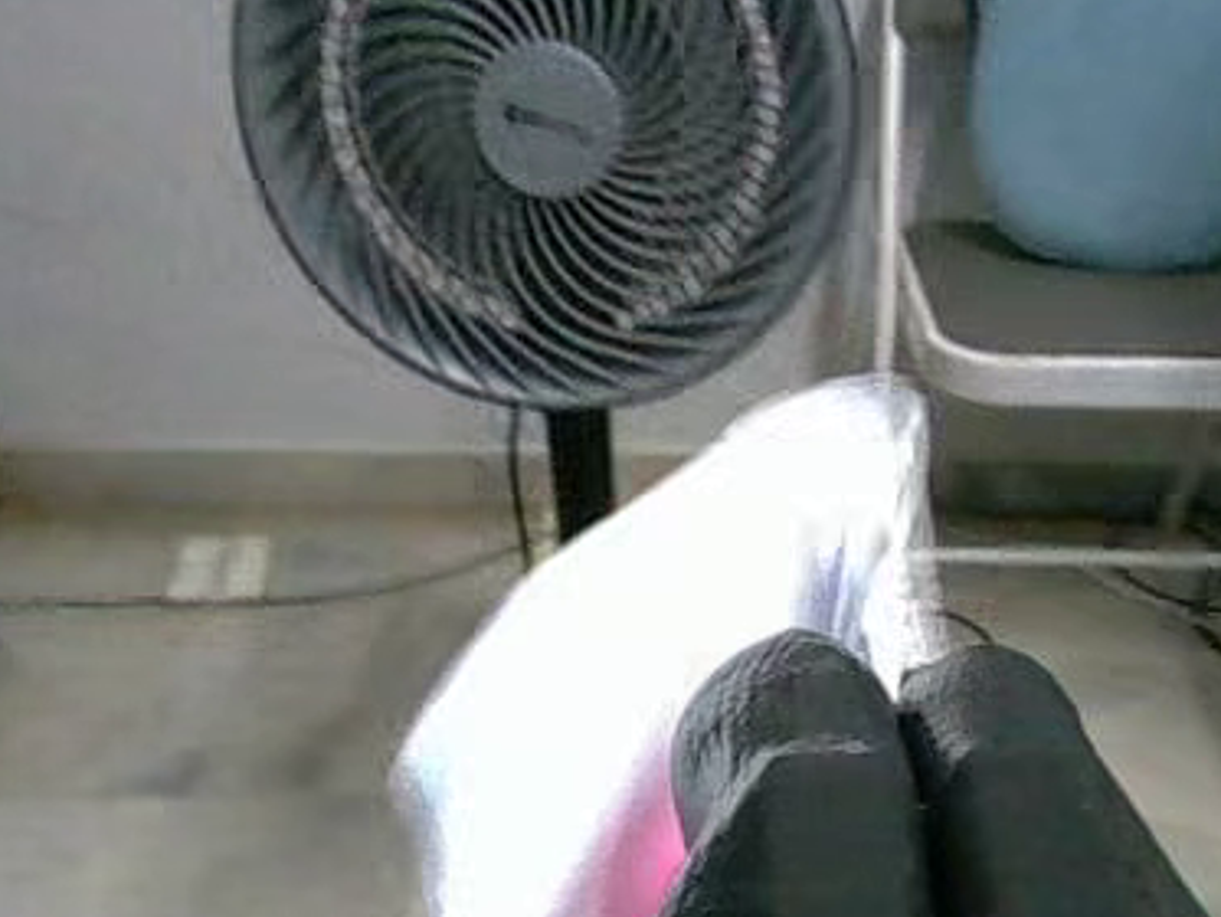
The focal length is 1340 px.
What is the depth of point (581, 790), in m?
0.113
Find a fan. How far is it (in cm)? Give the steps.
Position in the image: (545, 96)
Opposite edges: (266, 201), (842, 201)
Size in pixels = 842 - 266 = 576 px
Real size: about 25.2 cm
Depth = focal length * real size / size in pixels = 1340 * 25.2 / 576 = 58.6 cm
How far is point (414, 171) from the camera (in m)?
0.589
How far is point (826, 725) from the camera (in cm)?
8.0
